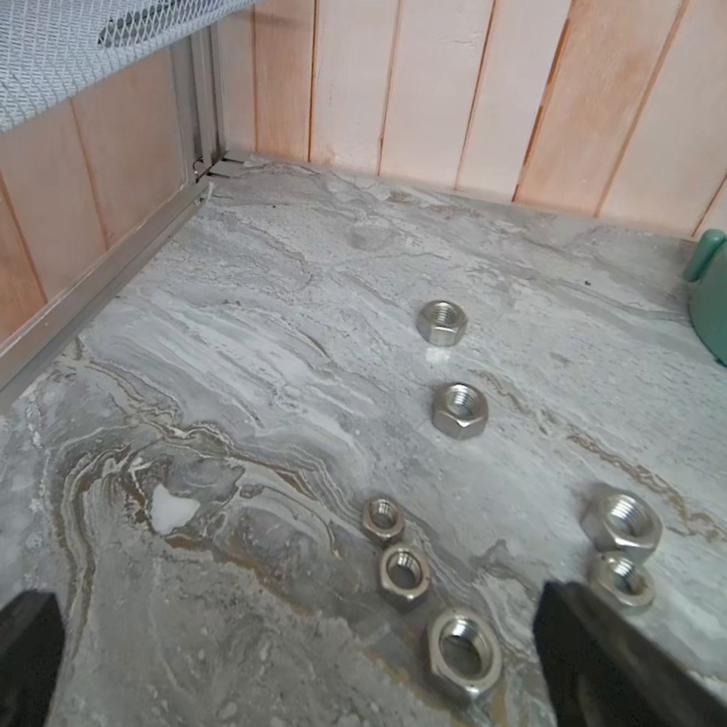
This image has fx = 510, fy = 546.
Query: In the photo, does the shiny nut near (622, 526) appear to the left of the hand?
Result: nope
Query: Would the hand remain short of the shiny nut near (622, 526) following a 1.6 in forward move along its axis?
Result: yep
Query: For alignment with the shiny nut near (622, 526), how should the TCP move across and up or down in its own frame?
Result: right by 12.9 cm and down by 7.4 cm
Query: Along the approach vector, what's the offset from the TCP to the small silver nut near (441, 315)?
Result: 20.0 cm
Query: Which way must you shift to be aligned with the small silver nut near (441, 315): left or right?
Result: right
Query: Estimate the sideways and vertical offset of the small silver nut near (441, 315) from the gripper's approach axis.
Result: right by 8.2 cm and down by 4.5 cm
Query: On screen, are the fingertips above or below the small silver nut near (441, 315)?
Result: below
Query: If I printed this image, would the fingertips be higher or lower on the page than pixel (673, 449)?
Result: lower
